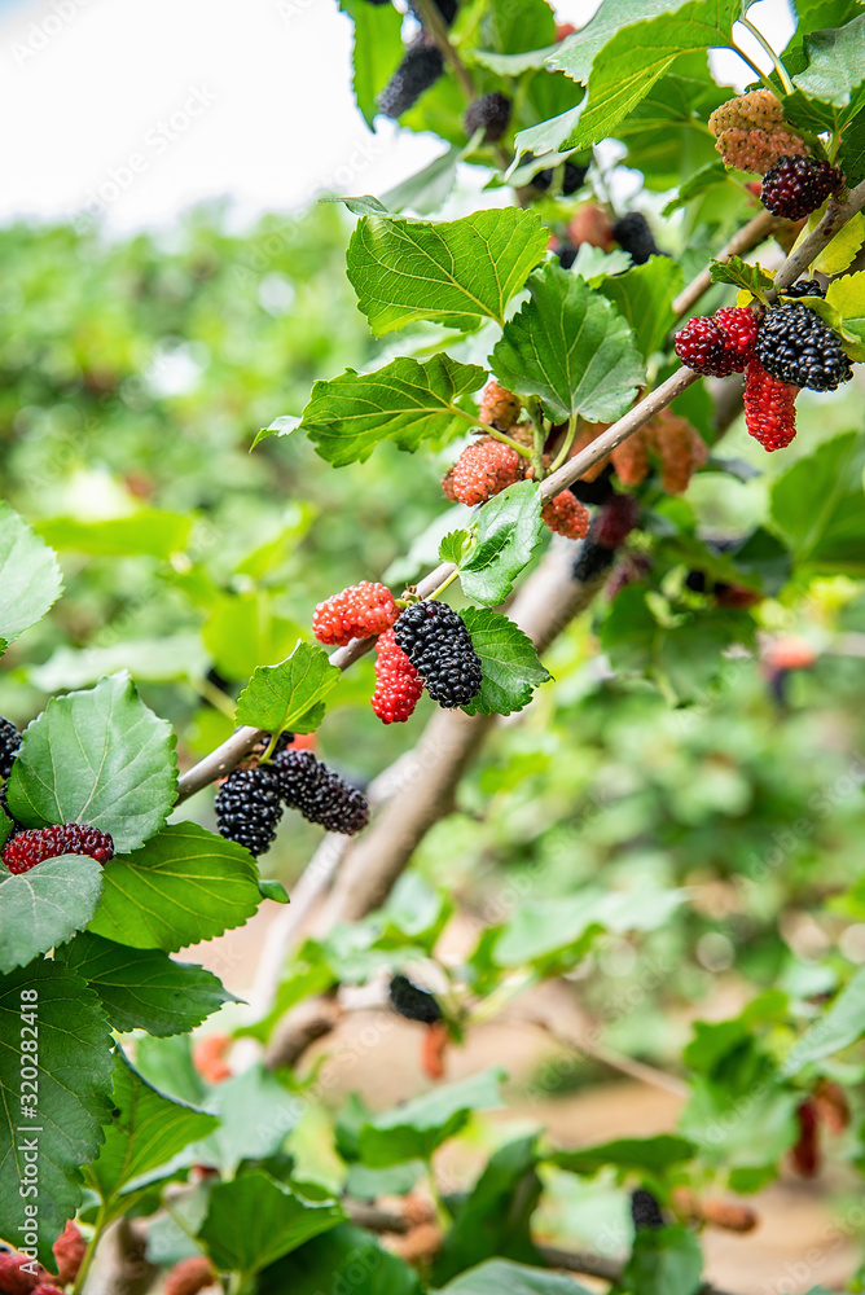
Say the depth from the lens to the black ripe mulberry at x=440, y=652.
28.4 cm
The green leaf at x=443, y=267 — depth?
30.1 cm
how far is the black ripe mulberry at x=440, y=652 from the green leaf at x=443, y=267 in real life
9.0 cm
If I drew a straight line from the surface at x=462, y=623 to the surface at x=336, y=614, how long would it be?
2.9 cm
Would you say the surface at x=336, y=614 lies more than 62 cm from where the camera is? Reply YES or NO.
NO
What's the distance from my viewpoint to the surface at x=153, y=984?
30.8 cm
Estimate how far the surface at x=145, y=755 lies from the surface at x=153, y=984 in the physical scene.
5.6 cm
